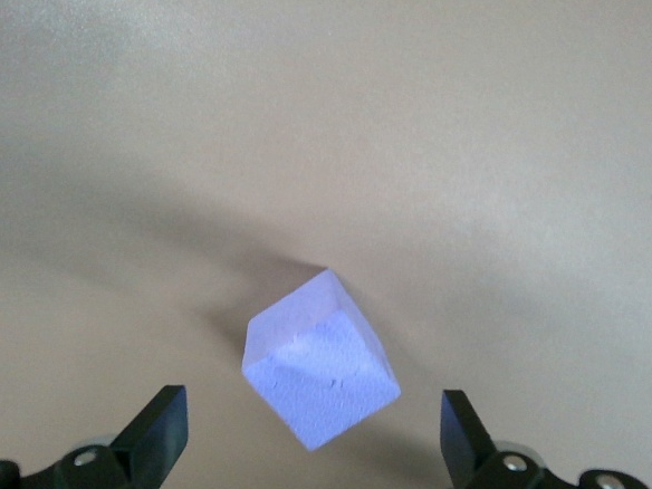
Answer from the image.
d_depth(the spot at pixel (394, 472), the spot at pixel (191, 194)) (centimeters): 6
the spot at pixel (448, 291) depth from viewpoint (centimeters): 27
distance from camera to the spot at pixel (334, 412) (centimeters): 21
